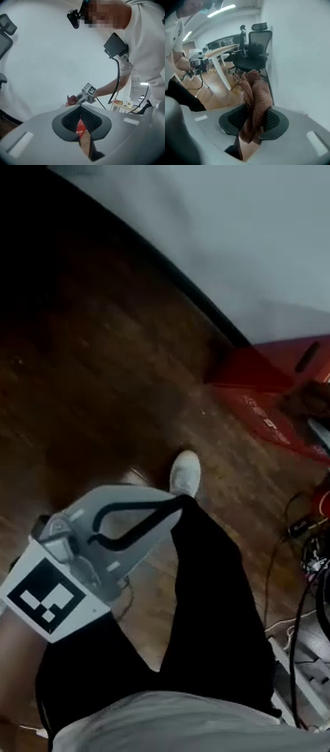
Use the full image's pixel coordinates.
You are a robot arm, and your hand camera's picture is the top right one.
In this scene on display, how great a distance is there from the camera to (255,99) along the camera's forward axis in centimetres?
9.1

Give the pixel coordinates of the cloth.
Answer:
[256, 93]

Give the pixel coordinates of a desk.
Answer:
[218, 52]

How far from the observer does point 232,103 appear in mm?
780

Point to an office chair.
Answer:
[253,53]

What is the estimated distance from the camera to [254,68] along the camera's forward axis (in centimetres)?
63.2

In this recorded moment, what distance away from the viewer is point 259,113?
7.4 centimetres

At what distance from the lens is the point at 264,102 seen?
79 mm

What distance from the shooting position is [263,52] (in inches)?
28.47

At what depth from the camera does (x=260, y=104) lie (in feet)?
0.263

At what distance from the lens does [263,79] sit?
3.112ft
